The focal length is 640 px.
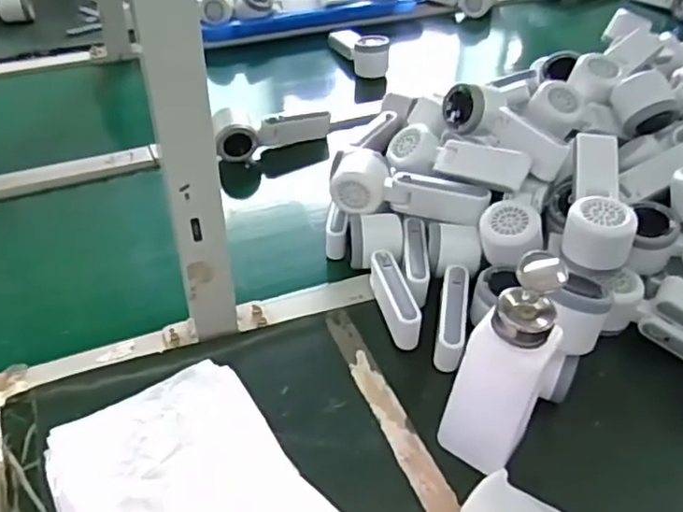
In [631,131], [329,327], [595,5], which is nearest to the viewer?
[329,327]

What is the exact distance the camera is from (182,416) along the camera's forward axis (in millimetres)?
479

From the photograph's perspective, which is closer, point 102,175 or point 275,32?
point 102,175

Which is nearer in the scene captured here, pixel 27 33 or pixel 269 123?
pixel 269 123

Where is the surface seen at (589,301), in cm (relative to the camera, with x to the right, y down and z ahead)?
(20.2, 3.7, 52.6)

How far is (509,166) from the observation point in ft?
2.157

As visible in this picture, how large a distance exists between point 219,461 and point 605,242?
1.254 feet

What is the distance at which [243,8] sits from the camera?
1120 mm

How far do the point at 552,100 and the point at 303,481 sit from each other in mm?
494

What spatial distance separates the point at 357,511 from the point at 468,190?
35.0cm

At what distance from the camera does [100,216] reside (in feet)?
2.580

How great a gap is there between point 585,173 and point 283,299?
1.066 ft

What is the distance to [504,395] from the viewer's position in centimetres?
45.8

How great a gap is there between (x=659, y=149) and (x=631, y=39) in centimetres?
20.1

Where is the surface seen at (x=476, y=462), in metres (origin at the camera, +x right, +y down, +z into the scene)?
(0.108, 0.167, 0.517)

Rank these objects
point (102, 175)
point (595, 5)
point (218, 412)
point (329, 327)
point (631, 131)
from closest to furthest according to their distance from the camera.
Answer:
point (218, 412)
point (329, 327)
point (631, 131)
point (102, 175)
point (595, 5)

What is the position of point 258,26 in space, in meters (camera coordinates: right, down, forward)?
(-0.149, -0.411, 1.138)

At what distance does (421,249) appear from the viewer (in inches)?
25.94

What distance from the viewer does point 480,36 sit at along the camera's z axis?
1320 mm

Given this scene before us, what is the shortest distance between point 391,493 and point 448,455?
64 millimetres

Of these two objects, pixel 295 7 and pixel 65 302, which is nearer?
pixel 65 302

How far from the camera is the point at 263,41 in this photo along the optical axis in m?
1.163

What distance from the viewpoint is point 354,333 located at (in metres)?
0.621
